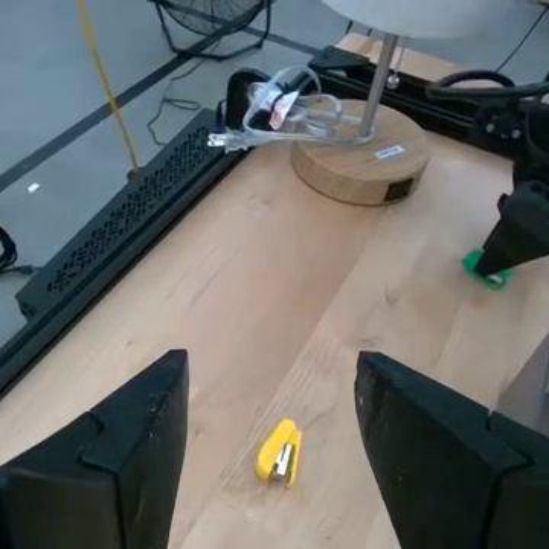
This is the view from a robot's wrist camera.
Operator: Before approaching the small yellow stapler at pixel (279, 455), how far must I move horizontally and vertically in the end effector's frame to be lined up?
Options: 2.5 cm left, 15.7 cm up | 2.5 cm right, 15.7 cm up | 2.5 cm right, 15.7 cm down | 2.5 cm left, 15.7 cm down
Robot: 2.5 cm right, 15.7 cm down
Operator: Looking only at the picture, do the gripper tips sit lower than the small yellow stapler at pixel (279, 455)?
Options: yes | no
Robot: no
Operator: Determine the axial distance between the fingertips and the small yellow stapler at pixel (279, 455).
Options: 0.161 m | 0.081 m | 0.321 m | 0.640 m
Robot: 0.161 m
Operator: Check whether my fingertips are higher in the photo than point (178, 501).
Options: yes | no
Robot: yes
